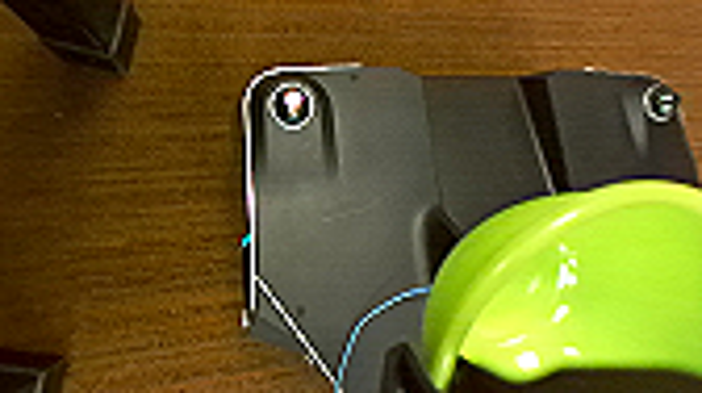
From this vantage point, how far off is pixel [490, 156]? That's 534 mm.
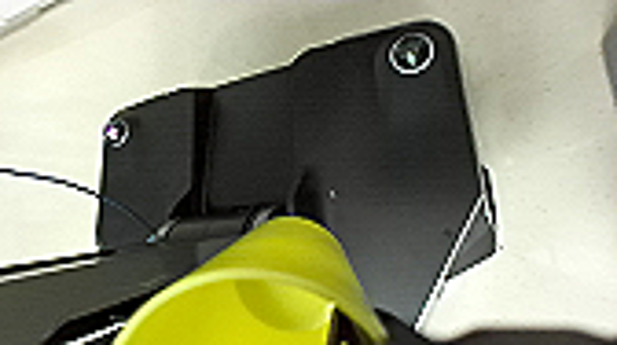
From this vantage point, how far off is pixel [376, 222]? That's 416 mm.
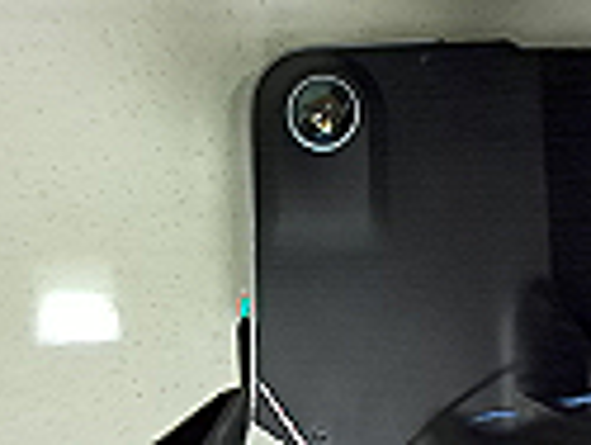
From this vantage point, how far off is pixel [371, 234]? That's 322 mm.
